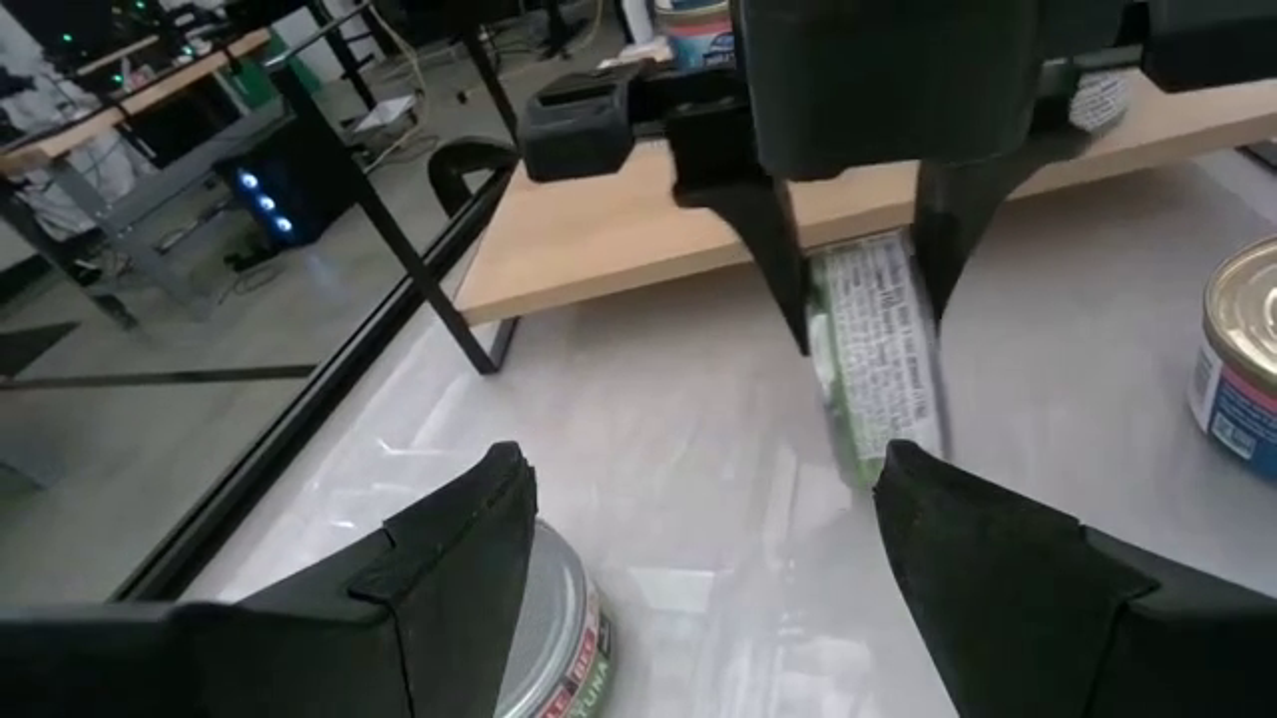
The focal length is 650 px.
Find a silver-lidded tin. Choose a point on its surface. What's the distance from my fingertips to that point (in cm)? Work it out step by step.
Where the fingertips would meet: at (704, 478), depth ≈ 11.0 cm
Silver-lidded tin: at (1234, 375), depth ≈ 18.9 cm
Ahead = object depth - fingertip depth = 18.9 - 11.0 = 7.9 cm
Right of the fingertips ≈ 16.4 cm
Down from the fingertips ≈ -1.6 cm
Distance = sqrt(ahead^2 + right^2 + down^2) = sqrt(7.9^2 + 16.4^2 + (-1.6)^2) = 18.3 cm
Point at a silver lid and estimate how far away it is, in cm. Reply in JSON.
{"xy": [1244, 282], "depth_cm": 19.7}
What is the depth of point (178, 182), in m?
2.754
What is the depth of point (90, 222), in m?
2.839
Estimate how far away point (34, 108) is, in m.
2.589
